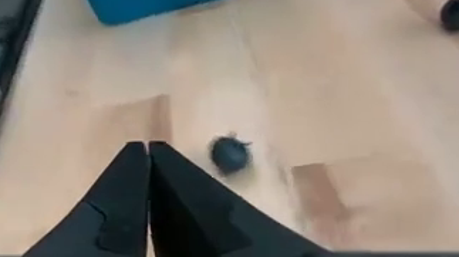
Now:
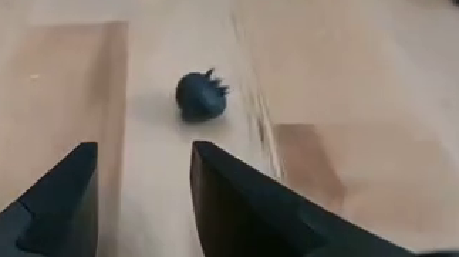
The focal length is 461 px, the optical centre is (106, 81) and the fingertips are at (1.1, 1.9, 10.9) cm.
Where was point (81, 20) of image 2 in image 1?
[131, 99]
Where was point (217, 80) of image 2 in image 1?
[240, 138]
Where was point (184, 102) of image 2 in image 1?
[217, 161]
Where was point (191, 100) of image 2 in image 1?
[220, 158]
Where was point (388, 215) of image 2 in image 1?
[386, 230]
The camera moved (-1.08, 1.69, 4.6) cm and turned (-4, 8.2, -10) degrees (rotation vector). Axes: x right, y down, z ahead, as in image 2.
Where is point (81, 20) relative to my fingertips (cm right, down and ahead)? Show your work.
Match in image 1: (131, 99)
Lens distortion: small
Without the rotation = (131, 99) rotated by (4, -8.2, 10) degrees = (64, 65)
Parallax in y = 65 - 20 = 45 px
Pixels from centre = 65 - 81 = -16 px
Depth = (focal length * move down - pixels from centre * move ahead) / parallax = (461 * 1.69 - (-16) * 4.6) / 45 = (779.09 - (-73.6)) / 45 = 852.69 / 45 = 18.9 cm
Right of the camera = (x - centre x) * depth / focal length = (81 - 106) * 18.9 / 461 = -1.0 cm
Down from the camera = (y - centre y) * depth / focal length = (20 - 81) * 18.9 / 461 = -2.5 cm
From the fingertips = (right, down, depth) - fingertips = (-1.0, -2.5, 18.9) - (1.1, 1.9, 10.9) = (-2.1, -4.4, 8.0) cm
Between the fingers? no
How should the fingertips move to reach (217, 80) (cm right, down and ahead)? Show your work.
Match in image 1: (240, 138)
Lens distortion: small
Without the rotation = (240, 138) rotated by (4, -8.2, 10) degrees = (162, 120)
Parallax in x = 162 - 217 = -55 px
Pixels from centre = 162 - 106 = 56 px
Depth = (focal length * move right - pixels from centre * move ahead) / parallax = (461 * (-1.08) - 56 * 4.6) / (-55) = (-497.88 - 257.6) / (-55) = -755.48 / (-55) = 13.7 cm
Right of the camera = (x - centre x) * depth / focal length = (217 - 106) * 13.7 / 461 = 3.3 cm
Down from the camera = (y - centre y) * depth / focal length = (80 - 81) * 13.7 / 461 = 0.0 cm
From the fingertips = (right, down, depth) - fingertips = (3.3, 0.0, 13.7) - (1.1, 1.9, 10.9) = (2.2, -1.9, 2.8) cm
Between the fingers? no
